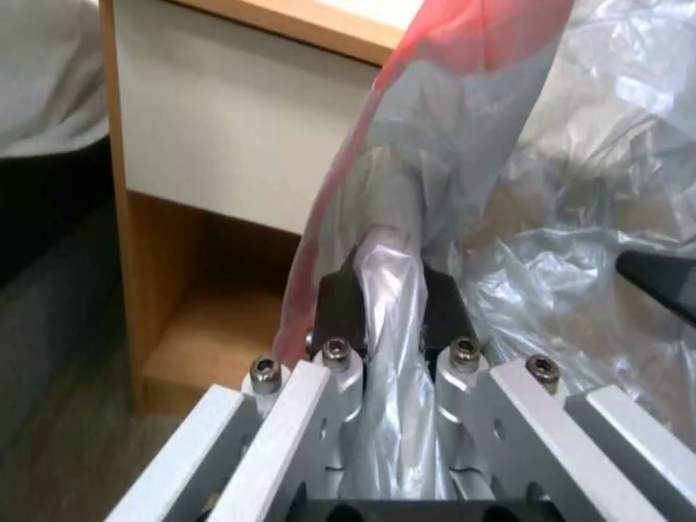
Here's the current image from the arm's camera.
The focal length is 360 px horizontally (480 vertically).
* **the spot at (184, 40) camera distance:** 12.4 in
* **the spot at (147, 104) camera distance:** 13.3 in
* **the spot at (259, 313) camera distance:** 23.9 in
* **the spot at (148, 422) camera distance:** 19.7 in
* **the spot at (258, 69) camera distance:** 12.7 in
